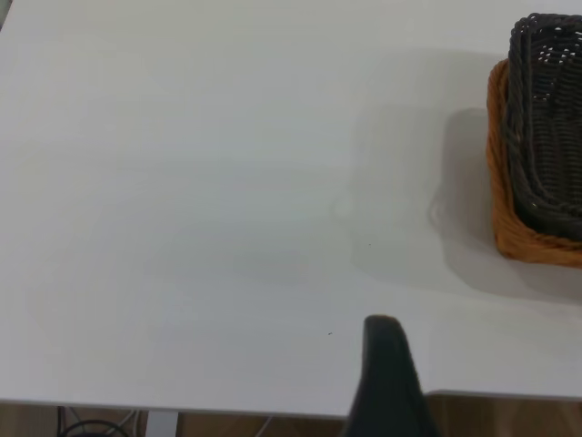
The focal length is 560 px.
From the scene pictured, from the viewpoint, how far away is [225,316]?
480mm

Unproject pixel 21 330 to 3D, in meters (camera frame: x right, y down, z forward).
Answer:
(-0.224, 0.085, 0.458)

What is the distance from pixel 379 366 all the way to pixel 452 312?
42.3 cm

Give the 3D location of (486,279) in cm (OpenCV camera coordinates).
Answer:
(17.6, 5.0, 51.9)

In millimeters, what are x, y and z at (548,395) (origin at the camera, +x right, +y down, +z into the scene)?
(209, 142, 467)

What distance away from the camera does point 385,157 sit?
568 mm

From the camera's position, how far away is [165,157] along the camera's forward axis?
0.544 m

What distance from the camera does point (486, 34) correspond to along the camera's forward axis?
656mm

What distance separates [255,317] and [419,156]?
0.238 meters

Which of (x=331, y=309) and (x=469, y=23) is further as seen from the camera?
(x=469, y=23)

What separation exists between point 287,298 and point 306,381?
74 mm

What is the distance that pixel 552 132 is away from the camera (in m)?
0.528

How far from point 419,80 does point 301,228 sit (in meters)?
0.228

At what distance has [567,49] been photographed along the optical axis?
20.02 inches

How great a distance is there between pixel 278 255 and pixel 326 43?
26.6 cm

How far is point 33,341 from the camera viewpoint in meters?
0.455

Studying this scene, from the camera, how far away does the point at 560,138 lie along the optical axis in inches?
20.66

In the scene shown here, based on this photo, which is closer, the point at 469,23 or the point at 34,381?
the point at 34,381

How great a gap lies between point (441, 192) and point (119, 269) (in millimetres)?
314

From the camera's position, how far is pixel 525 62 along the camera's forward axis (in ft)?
1.578
